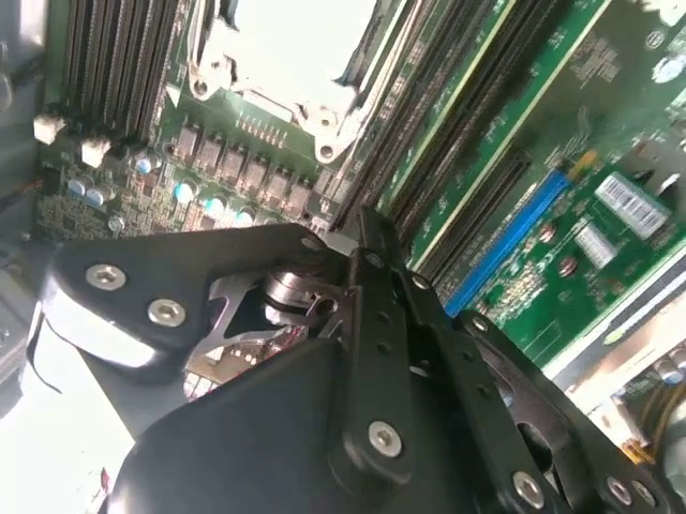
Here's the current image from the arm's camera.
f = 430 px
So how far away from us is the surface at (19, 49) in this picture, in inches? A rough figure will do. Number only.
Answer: 6
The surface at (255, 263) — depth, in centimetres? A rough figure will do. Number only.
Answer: 10
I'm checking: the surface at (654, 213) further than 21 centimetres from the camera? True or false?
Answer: False
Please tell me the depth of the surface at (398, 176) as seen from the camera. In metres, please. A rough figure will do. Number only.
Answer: 0.17
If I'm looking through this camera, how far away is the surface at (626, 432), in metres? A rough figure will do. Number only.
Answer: 0.21
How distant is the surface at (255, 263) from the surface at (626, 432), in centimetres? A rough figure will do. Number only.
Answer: 21
